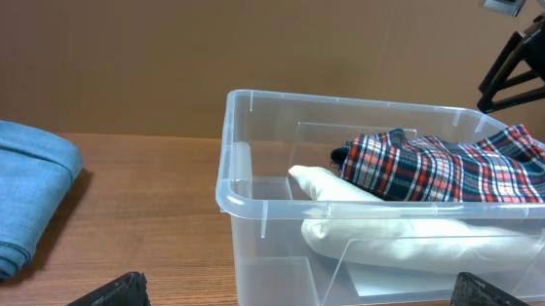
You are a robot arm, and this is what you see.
- To tow the cream roll at x=419, y=239 closer to the centre of the photo, which side of it should the rope be tied to, left or right?
- left
- To slide the plaid cloth at x=447, y=166 away from the centre of the photo, which side of it should you push on, right or left?
- left
